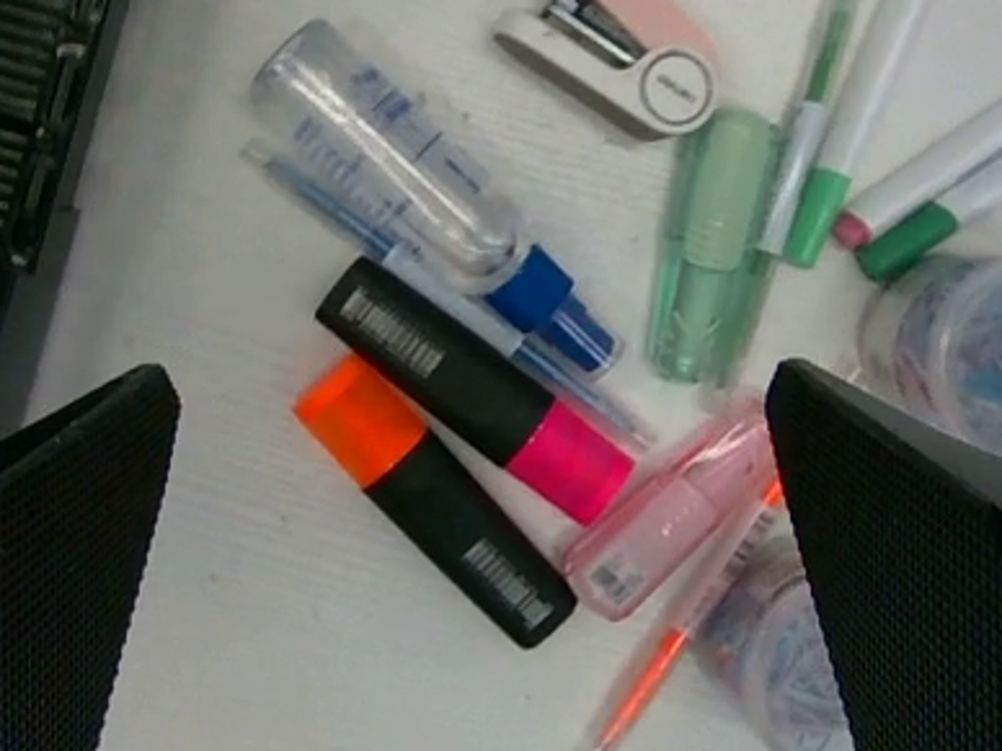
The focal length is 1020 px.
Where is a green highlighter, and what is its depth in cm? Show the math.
Pixel: (714, 274)
Endpoints: (693, 379), (744, 110)
Size in pixels = √((744 - 693)² + (379 - 110)²) = 274 px
True size ≈ 8.3 cm
Distance = focal length · true size / size in pixels = 1020 · 8.3 / 274 = 30.9 cm
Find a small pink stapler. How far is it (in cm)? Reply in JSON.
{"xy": [610, 37], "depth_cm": 29.1}
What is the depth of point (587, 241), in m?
0.316
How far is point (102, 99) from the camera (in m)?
0.301
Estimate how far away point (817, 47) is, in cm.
31.8
